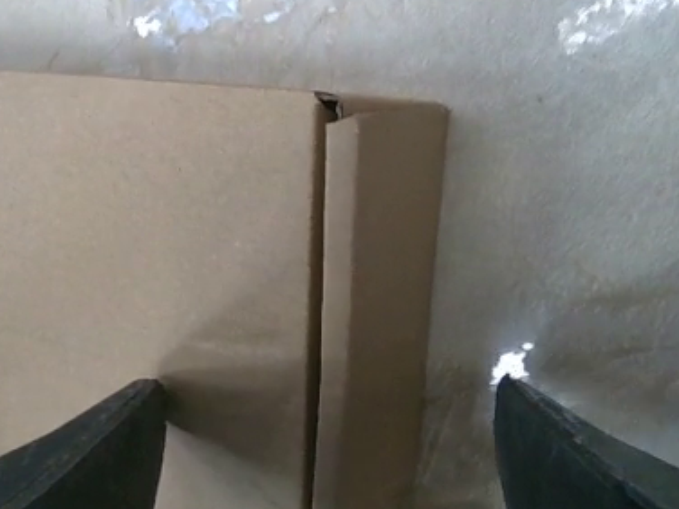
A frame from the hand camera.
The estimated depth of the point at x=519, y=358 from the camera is 16 cm.
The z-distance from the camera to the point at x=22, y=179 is 15 cm.
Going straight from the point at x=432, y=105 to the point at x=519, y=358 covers 6 cm.
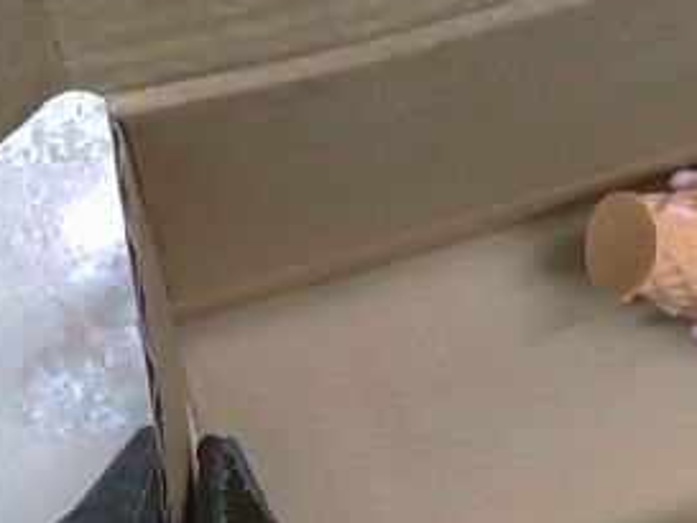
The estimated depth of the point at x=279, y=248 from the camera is 18 cm.
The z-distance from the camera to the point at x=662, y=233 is 21 cm.
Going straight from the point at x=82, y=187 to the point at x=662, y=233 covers 13 cm.
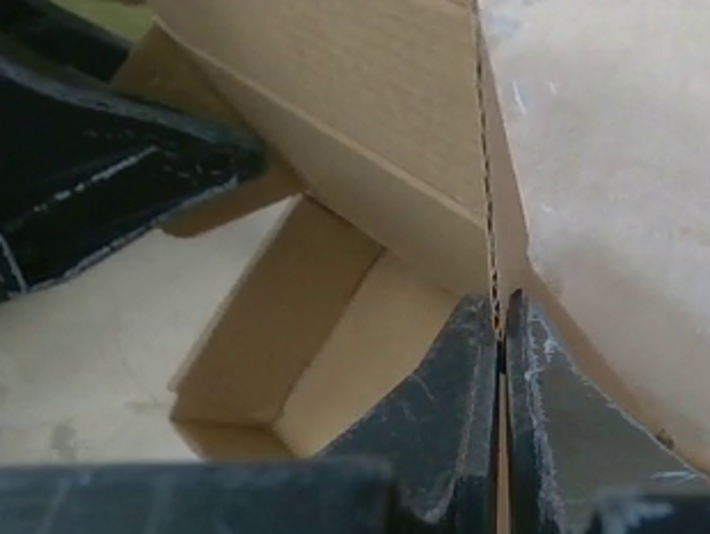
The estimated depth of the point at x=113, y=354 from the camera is 46 cm.
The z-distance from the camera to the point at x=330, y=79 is 20 cm.
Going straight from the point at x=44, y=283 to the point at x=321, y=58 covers 12 cm.
